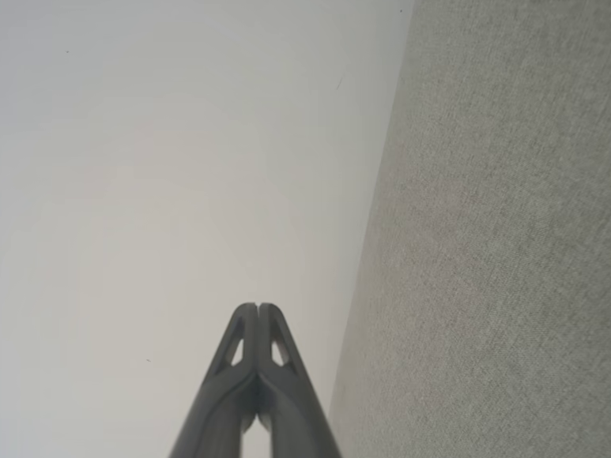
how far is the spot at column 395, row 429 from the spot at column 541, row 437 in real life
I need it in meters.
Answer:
0.128
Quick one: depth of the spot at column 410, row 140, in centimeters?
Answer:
28.3
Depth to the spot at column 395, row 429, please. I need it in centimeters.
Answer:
26.7
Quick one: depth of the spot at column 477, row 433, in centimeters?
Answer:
18.9
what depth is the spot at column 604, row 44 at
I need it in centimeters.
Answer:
14.8
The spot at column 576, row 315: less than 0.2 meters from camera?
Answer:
Yes.
